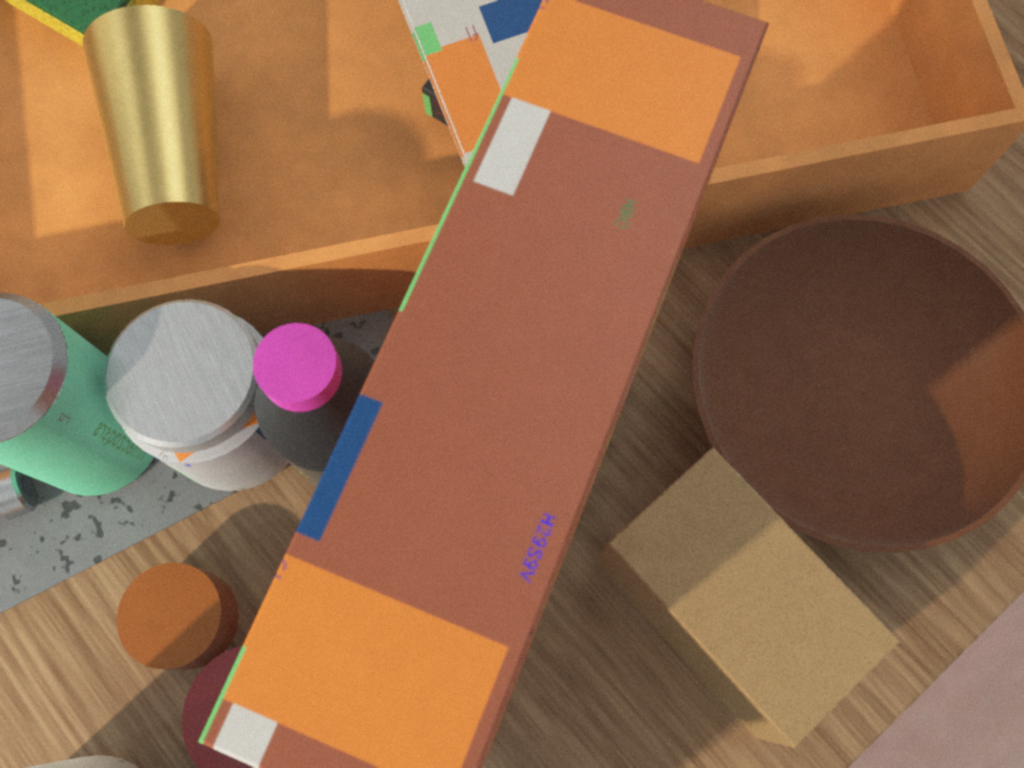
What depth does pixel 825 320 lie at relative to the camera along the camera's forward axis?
21.08 inches

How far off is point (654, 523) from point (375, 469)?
0.248 metres

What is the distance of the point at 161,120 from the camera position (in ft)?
1.655

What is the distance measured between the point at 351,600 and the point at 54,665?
35.9 cm

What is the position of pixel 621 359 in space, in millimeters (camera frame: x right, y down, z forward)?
(24, -5, 218)

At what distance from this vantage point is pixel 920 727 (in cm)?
74.8

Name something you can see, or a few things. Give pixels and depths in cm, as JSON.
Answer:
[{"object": "cylinder", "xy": [177, 617], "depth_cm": 46.8}, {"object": "box", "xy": [746, 602], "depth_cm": 42.9}]

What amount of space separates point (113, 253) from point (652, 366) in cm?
29.9

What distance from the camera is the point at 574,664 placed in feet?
1.612

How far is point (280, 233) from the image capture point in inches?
21.74

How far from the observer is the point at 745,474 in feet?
1.614

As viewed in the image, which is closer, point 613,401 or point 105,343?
point 613,401

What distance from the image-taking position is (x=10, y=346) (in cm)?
40.9

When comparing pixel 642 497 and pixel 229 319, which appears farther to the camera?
pixel 642 497

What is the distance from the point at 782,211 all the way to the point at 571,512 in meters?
0.366

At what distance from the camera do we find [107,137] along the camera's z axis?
1.685 feet

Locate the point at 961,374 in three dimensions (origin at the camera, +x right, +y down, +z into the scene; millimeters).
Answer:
(232, -5, 518)

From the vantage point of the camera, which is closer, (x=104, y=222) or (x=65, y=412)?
(x=65, y=412)
